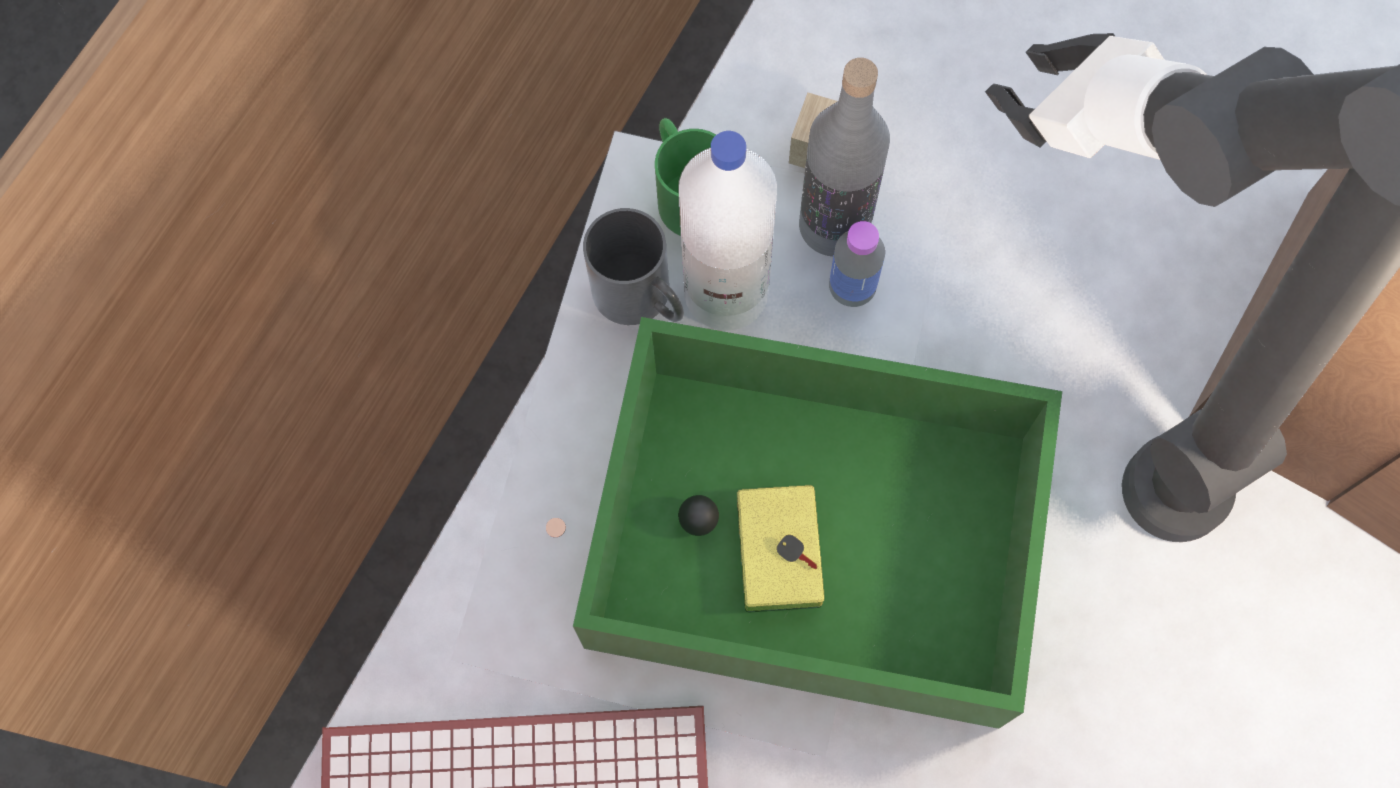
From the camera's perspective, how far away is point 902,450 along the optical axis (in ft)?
4.888

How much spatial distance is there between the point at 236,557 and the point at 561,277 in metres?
0.797

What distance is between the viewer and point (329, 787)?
1.378 metres

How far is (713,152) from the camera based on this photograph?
125.6 cm

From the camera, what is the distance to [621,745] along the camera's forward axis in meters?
1.384

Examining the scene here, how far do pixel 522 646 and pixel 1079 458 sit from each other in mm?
581

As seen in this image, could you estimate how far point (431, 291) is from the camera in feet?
6.720

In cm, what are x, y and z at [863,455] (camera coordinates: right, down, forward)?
(16.3, 6.1, 148.9)

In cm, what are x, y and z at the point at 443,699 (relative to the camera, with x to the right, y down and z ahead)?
(-24.4, 29.1, 141.8)

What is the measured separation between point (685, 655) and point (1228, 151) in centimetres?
64.9

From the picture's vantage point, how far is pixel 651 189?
5.222 ft

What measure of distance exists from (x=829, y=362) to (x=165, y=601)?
2.767 feet

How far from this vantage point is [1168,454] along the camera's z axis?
1.337 meters

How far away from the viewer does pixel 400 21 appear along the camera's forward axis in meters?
1.605

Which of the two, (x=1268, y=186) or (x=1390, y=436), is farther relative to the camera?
(x=1268, y=186)

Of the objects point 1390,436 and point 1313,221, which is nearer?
point 1390,436

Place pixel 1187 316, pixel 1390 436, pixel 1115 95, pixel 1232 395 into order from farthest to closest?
pixel 1187 316 > pixel 1390 436 > pixel 1232 395 > pixel 1115 95

